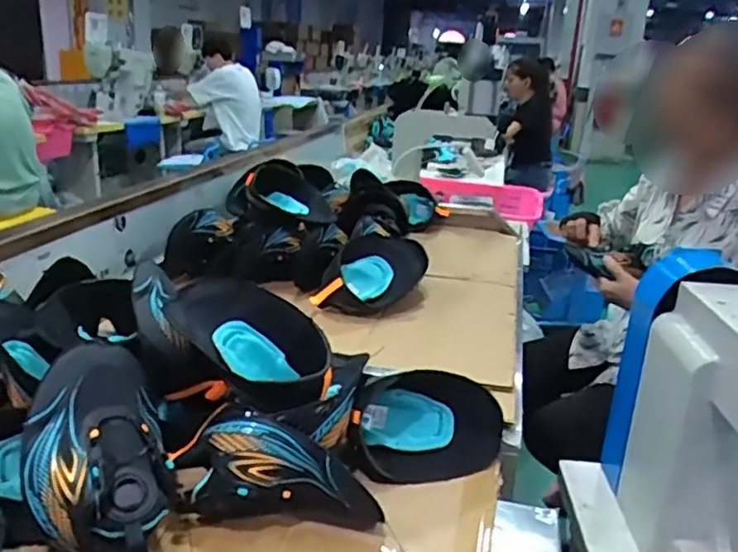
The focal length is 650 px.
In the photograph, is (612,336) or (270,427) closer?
(270,427)

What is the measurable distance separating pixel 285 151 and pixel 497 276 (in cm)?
132.4

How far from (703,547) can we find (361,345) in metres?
0.571

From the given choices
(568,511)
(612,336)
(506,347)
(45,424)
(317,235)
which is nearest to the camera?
(45,424)

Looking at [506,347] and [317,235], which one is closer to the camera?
[506,347]

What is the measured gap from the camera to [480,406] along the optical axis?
0.753 metres

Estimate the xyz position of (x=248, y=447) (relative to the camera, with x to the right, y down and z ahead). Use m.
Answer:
(-0.108, 0.154, 0.586)

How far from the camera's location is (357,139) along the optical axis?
2.907 m

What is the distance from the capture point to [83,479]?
523mm

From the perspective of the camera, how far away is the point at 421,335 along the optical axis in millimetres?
1077

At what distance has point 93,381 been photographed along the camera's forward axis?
58.8 cm

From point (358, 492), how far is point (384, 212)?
0.878 meters

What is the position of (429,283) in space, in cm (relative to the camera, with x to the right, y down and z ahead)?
(12.0, 1.5, 128.5)

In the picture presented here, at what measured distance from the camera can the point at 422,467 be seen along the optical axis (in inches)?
28.72

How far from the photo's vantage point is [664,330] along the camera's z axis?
764 mm

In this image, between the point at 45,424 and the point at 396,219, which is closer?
the point at 45,424

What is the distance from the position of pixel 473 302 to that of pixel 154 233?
609mm

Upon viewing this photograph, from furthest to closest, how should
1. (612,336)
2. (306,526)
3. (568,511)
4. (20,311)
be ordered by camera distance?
1. (612,336)
2. (568,511)
3. (20,311)
4. (306,526)

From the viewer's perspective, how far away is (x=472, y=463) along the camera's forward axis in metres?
0.750

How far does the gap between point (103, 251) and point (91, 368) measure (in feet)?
1.843

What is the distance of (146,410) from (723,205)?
3.917 ft

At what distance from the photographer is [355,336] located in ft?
3.621

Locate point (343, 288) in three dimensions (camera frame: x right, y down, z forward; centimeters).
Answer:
(-4.1, 2.1, 107.1)
